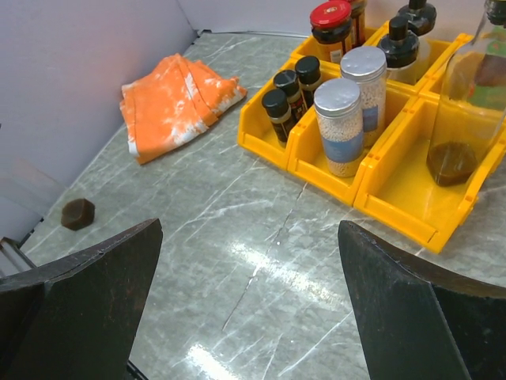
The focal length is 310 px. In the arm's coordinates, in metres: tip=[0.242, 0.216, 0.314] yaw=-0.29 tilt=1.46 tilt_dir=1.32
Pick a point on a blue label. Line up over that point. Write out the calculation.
Blue label: pixel (341, 152)
Spot straight below the gripper: (336, 328)
Gap right in the picture ≈ 0.044 m
Gap up in the picture ≈ 0.216 m
Picture right, in the arm's axes = (cos(yaw), sin(yaw)) = (cos(-0.29), sin(-0.29)) = (0.958, -0.286)
Picture up, in the arm's axes = (-sin(yaw), cos(yaw)) = (0.286, 0.958)
Move = gap right × picture right + gap up × picture up = 0.044 × (0.958, -0.286) + 0.216 × (0.286, 0.958) = (0.104, 0.194) m
Target = tip + move = (0.242, 0.216) + (0.104, 0.194) = (0.346, 0.410) m
Distance to move = √(0.104² + 0.194²) = 0.220 m
Lined up to begin with (within 0.02 m)? 0.220 ≥ 0.02, so no
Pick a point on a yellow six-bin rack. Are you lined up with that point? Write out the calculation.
Yellow six-bin rack: pixel (392, 189)
Spot straight below the gripper: (336, 328)
Gap right in the picture ≈ 0.105 m
Gap up in the picture ≈ 0.185 m
Picture right, in the arm's axes = (cos(yaw), sin(yaw)) = (cos(-0.29), sin(-0.29)) = (0.958, -0.286)
Picture up, in the arm's axes = (-sin(yaw), cos(yaw)) = (0.286, 0.958)
Move = gap right × picture right + gap up × picture up = 0.105 × (0.958, -0.286) + 0.185 × (0.286, 0.958) = (0.153, 0.147) m
Target = tip + move = (0.242, 0.216) + (0.153, 0.147) = (0.395, 0.363) m
Distance to move = √(0.153² + 0.147²) = 0.212 m
Lined up (within 0.02 m)? 0.212 ≥ 0.02, so no
